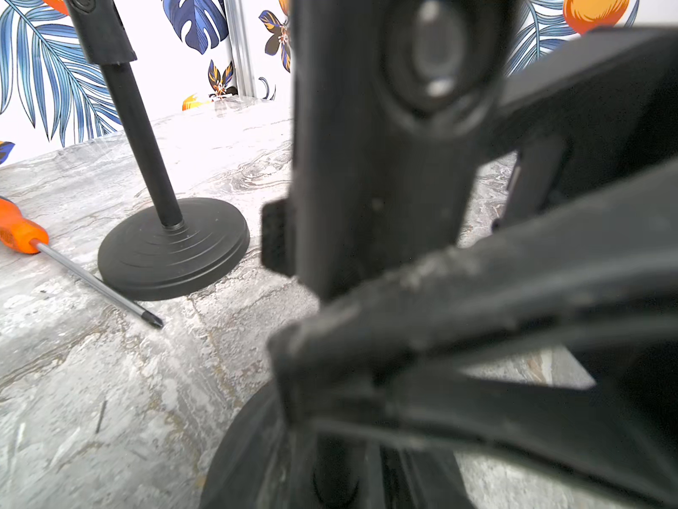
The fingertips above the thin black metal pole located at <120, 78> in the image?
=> no
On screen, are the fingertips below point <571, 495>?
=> no
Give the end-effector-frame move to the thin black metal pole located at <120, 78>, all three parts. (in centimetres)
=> left by 12.8 cm / up by 9.2 cm / forward by 12.6 cm
